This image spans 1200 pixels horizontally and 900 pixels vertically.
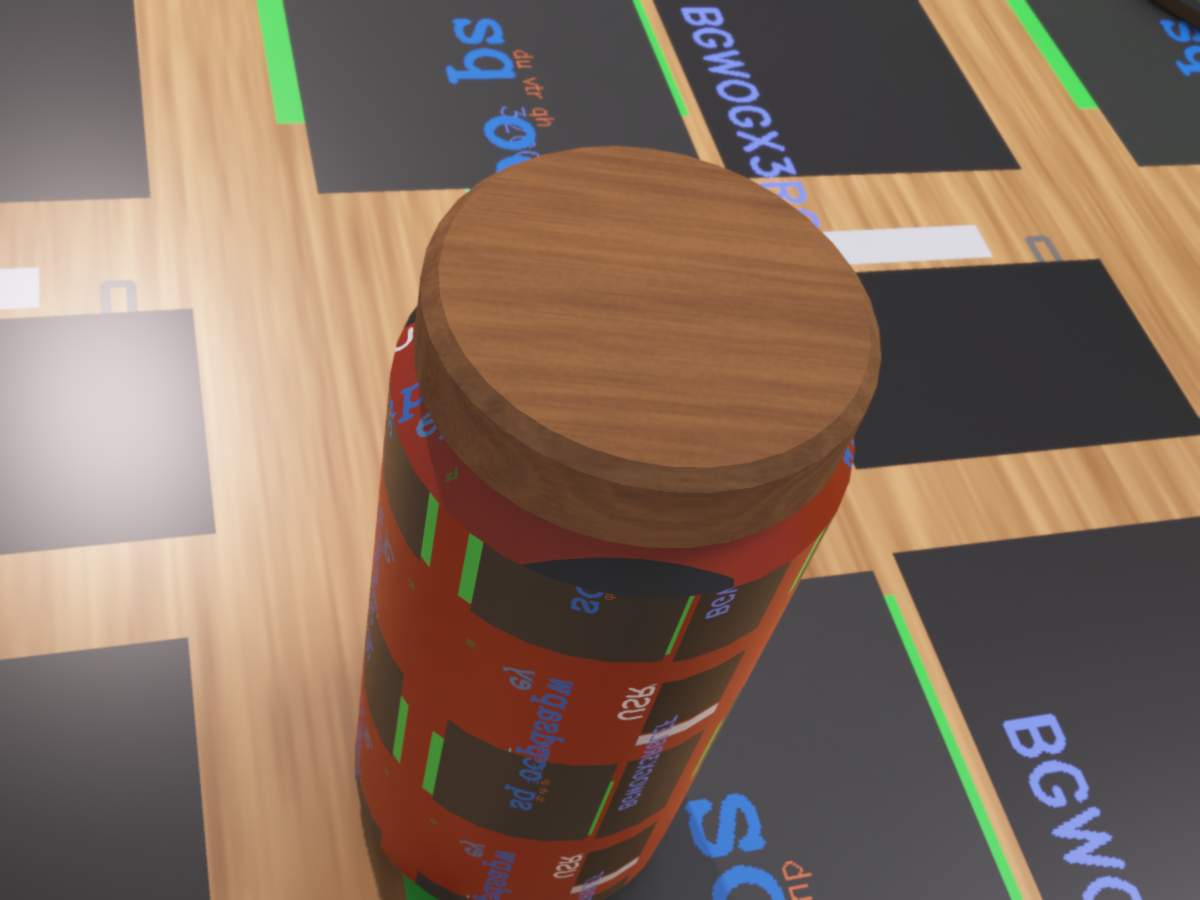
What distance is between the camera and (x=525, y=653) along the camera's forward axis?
180mm

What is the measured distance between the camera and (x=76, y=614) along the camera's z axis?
279mm

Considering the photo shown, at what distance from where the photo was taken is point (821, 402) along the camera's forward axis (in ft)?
0.54

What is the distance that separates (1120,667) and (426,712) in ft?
0.60

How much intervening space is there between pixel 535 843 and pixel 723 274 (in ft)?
0.33

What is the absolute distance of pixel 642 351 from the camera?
163 mm

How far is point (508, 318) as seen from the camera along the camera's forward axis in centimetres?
16.3

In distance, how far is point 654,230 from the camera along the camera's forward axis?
17.6 cm

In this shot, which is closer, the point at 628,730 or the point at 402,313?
the point at 628,730

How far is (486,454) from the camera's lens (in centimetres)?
16.0

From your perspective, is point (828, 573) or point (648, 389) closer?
point (648, 389)

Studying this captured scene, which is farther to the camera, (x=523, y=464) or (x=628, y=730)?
(x=628, y=730)

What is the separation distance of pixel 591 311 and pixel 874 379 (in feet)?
0.12

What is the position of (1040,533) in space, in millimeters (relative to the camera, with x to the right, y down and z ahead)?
(107, 20, 338)

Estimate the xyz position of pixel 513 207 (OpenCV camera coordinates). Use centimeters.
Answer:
(-1.1, -3.0, 17.4)

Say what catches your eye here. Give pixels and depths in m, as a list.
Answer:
- jar (593,508): 0.158 m

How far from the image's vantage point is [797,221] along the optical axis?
0.599ft

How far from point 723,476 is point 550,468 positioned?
1.9 cm
